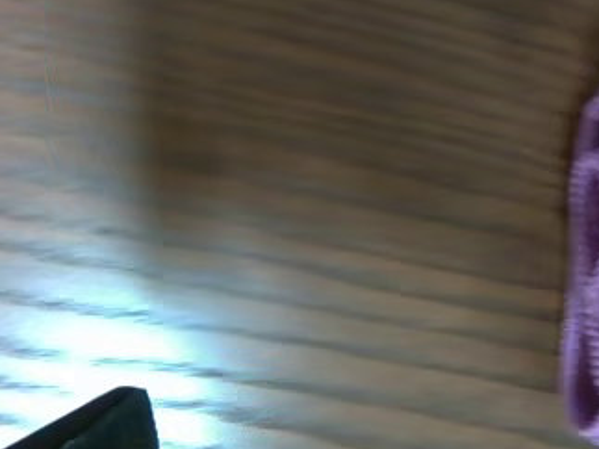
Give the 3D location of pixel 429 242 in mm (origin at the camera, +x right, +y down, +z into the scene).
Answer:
(35, 5, 161)

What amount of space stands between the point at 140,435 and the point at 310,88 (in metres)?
0.089

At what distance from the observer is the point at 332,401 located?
0.166 metres

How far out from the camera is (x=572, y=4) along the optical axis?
6.01 inches

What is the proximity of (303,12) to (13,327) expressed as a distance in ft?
0.333

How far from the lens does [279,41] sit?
14.9cm

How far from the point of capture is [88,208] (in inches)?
5.98

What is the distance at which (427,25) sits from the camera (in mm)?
151

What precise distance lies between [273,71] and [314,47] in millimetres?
12

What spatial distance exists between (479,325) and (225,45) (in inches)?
3.97

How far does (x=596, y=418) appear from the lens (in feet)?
0.504

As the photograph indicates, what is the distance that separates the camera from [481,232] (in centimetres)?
16.2

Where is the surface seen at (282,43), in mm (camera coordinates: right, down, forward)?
(-4, -44, 149)

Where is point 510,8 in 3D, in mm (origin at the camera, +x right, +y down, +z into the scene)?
(56, -57, 151)

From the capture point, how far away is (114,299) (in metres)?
0.156

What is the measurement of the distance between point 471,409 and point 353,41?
10.8 cm

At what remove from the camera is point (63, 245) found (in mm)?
153

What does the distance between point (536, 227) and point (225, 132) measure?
8.9 centimetres
